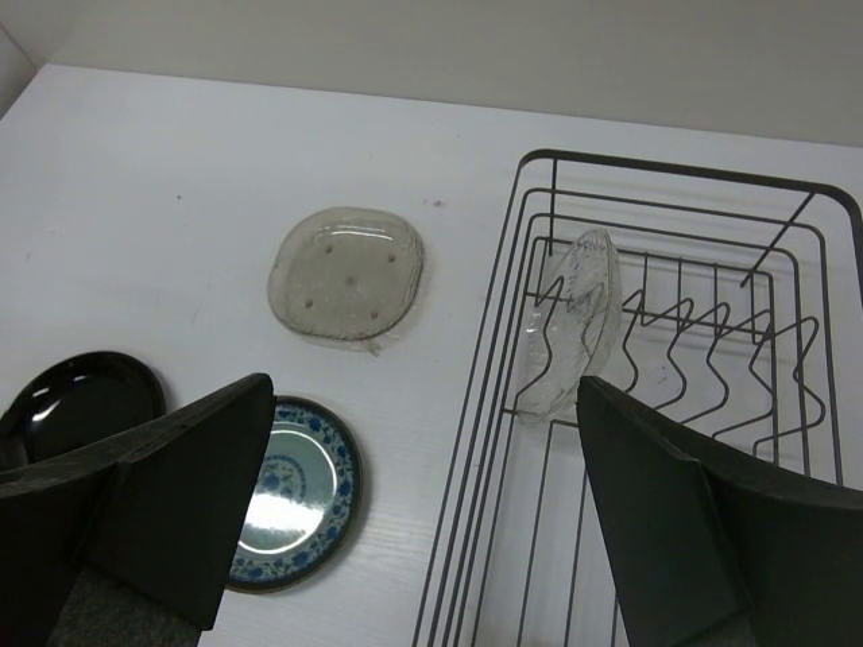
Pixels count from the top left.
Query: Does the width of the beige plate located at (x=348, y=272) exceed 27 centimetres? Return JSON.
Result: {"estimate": false}
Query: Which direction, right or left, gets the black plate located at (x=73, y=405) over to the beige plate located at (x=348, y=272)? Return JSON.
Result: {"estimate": "right"}
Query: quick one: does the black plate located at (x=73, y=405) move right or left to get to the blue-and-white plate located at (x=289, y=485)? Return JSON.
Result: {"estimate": "right"}
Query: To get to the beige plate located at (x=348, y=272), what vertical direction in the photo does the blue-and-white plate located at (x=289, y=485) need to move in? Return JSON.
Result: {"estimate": "up"}
